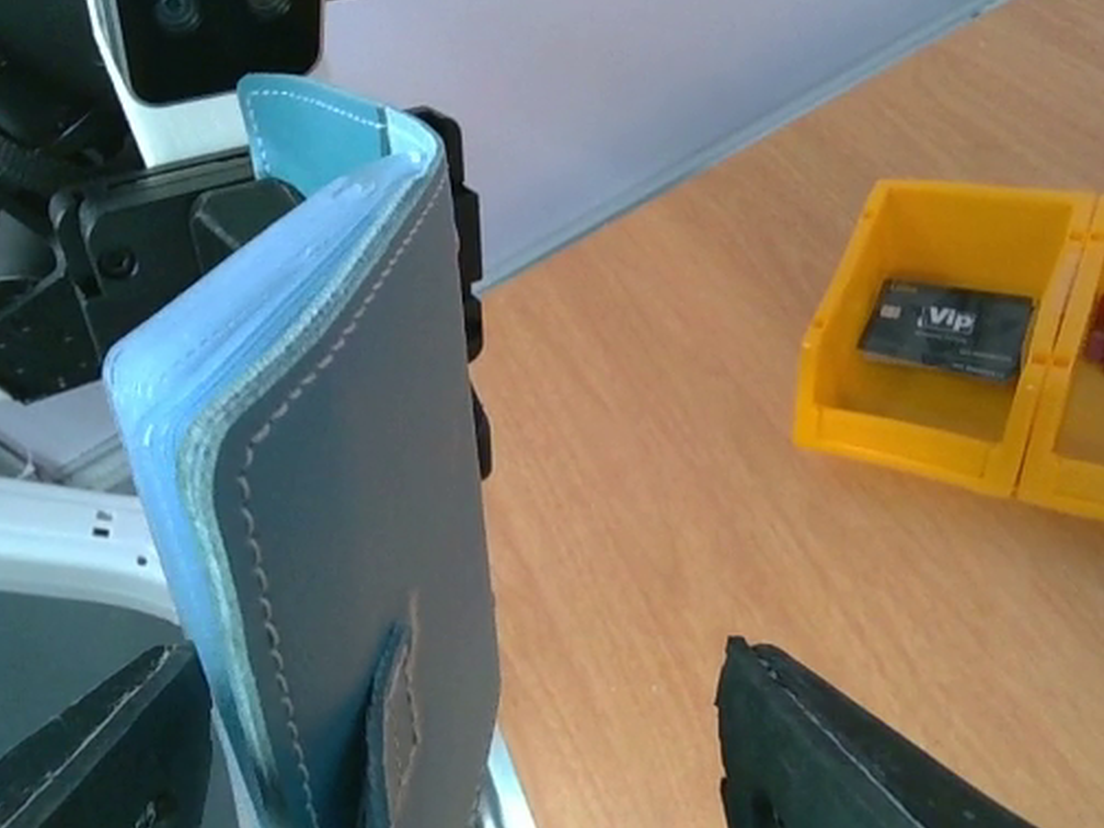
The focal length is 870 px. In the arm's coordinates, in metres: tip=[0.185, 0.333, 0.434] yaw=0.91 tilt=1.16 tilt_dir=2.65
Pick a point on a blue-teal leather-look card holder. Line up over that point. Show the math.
Blue-teal leather-look card holder: at (292, 401)
Going straight down, the gripper lands: below the picture
Offset right in the picture ≈ -0.004 m
Offset up in the picture ≈ 0.017 m
Picture right, in the arm's axes = (cos(yaw), sin(yaw)) = (cos(0.91), sin(0.91)) = (0.614, 0.790)
Picture up, in the arm's axes = (-sin(yaw), cos(yaw)) = (-0.790, 0.614)
Move = offset right × picture right + offset up × picture up = -0.004 × (0.614, 0.790) + 0.017 × (-0.790, 0.614) = (-0.016, 0.007) m
New position = tip + move = (0.185, 0.333) + (-0.016, 0.007) = (0.169, 0.340) m
Length of the move = √((-0.016)² + 0.007²) = 0.017 m
Already lined up (within 0.02 m)? 0.017 < 0.02, so yes
